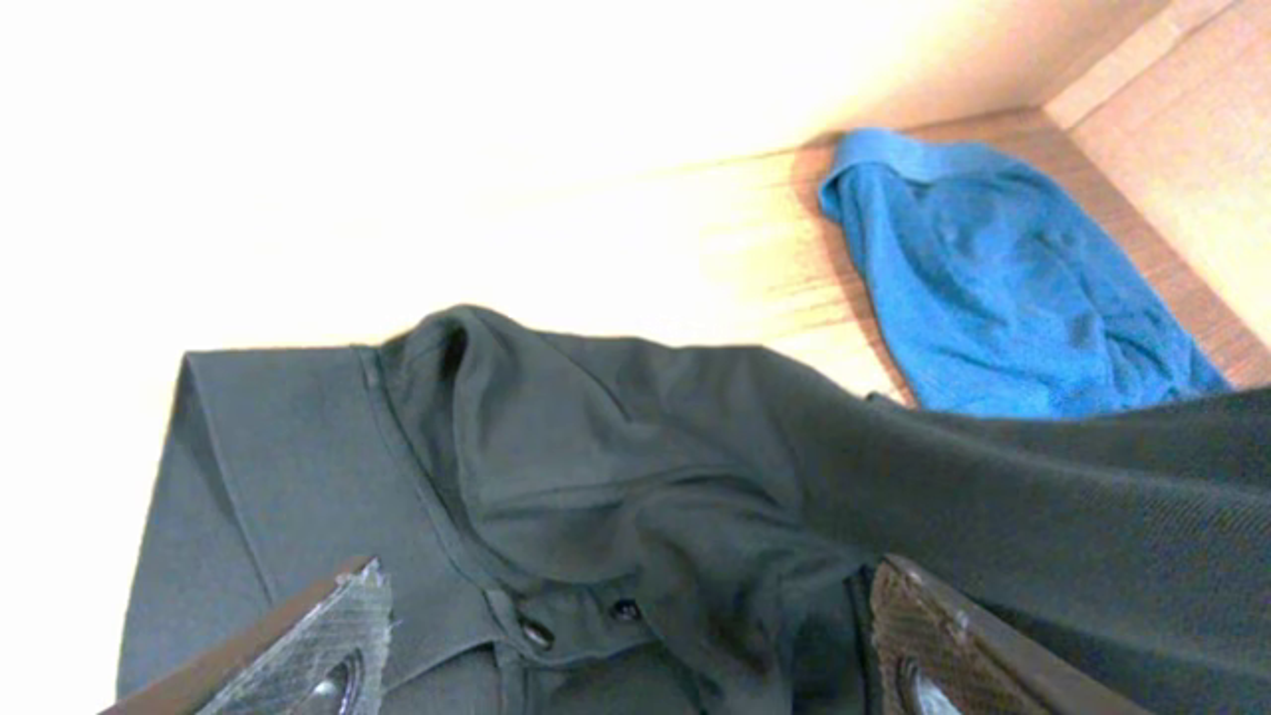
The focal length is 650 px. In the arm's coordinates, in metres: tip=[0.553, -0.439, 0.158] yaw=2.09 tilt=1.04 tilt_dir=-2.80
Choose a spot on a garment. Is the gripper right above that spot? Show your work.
Garment: at (628, 503)
Going straight down, the gripper lands at: (501, 680)
Error right in the image ≈ 0.043 m
Error up in the image ≈ 0.064 m
Image right, in the arm's axes = (cos(yaw), sin(yaw)) = (cos(2.09), sin(2.09)) = (-0.496, 0.868)
Image up, in the arm's axes = (-sin(yaw), cos(yaw)) = (-0.868, -0.496)
Move = error right × image right + error up × image up = 0.043 × (-0.496, 0.868) + 0.064 × (-0.868, -0.496) = (-0.077, 0.006) m
New position = tip + move = (0.553, -0.439) + (-0.077, 0.006) = (0.476, -0.433) m
Distance to move = √((-0.077)² + 0.006²) = 0.077 m
Lined up (within 0.02 m)? 0.077 ≥ 0.02, so no
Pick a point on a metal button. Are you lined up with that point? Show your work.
Metal button: at (541, 636)
Going straight down, the gripper lands at: (501, 680)
Error right in the image ≈ 0.013 m
Error up in the image ≈ 0.015 m
Image right, in the arm's axes = (cos(yaw), sin(yaw)) = (cos(2.09), sin(2.09)) = (-0.496, 0.868)
Image up, in the arm's axes = (-sin(yaw), cos(yaw)) = (-0.868, -0.496)
Move = error right × image right + error up × image up = 0.013 × (-0.496, 0.868) + 0.015 × (-0.868, -0.496) = (-0.019, 0.004) m
New position = tip + move = (0.553, -0.439) + (-0.019, 0.004) = (0.534, -0.435) m
Distance to move = √((-0.019)² + 0.004²) = 0.019 m
Lined up (within 0.02 m)? 0.019 < 0.02, so yes
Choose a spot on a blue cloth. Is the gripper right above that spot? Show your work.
Blue cloth: at (1029, 328)
Going straight down, the gripper lands at: (501, 680)
Error right in the image ≈ 0.289 m
Error up in the image ≈ 0.198 m
Image right, in the arm's axes = (cos(yaw), sin(yaw)) = (cos(2.09), sin(2.09)) = (-0.496, 0.868)
Image up, in the arm's axes = (-sin(yaw), cos(yaw)) = (-0.868, -0.496)
Move = error right × image right + error up × image up = 0.289 × (-0.496, 0.868) + 0.198 × (-0.868, -0.496) = (-0.315, 0.153) m
New position = tip + move = (0.553, -0.439) + (-0.315, 0.153) = (0.238, -0.286) m
Distance to move = √((-0.315)² + 0.153²) = 0.350 m
Lined up (within 0.02 m)? 0.350 ≥ 0.02, so no
